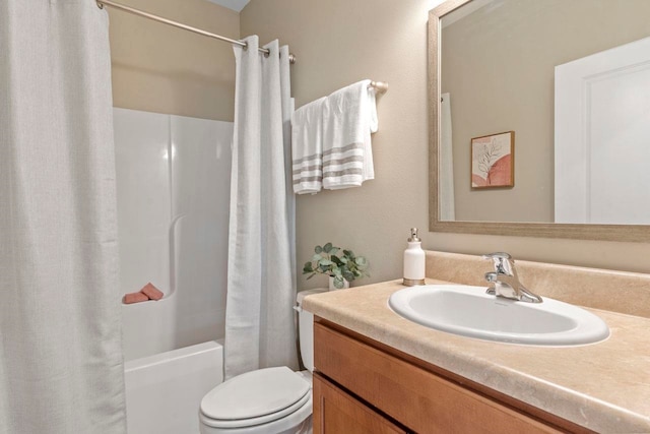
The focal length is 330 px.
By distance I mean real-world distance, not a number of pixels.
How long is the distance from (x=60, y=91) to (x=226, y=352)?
4.32ft

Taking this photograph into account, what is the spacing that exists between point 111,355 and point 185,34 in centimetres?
203

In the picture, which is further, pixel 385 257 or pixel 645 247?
pixel 385 257

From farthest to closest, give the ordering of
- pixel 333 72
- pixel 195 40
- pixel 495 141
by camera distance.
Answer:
pixel 195 40
pixel 333 72
pixel 495 141

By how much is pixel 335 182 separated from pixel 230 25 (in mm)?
1827

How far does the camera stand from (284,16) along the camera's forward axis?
6.57 feet

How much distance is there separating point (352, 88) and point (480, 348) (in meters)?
1.12

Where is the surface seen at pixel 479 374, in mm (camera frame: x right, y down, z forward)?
(242, 246, 517)

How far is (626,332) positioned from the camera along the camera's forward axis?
2.07 feet

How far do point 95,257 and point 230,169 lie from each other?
1189mm

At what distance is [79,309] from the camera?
1271mm

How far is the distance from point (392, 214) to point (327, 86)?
2.53 ft

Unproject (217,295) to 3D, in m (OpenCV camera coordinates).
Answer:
(-0.73, 0.53, 2.26)

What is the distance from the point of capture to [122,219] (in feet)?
6.41

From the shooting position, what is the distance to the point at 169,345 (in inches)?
80.3

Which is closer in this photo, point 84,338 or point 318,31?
point 84,338

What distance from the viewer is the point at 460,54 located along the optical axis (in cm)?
111

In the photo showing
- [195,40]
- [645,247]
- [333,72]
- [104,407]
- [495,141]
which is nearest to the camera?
[645,247]

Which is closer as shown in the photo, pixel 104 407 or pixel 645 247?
pixel 645 247

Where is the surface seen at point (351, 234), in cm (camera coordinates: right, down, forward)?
(13, 8, 155)

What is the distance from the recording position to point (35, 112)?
1.20 m

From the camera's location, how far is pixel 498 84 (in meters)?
1.02

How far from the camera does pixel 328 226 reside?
5.57 ft
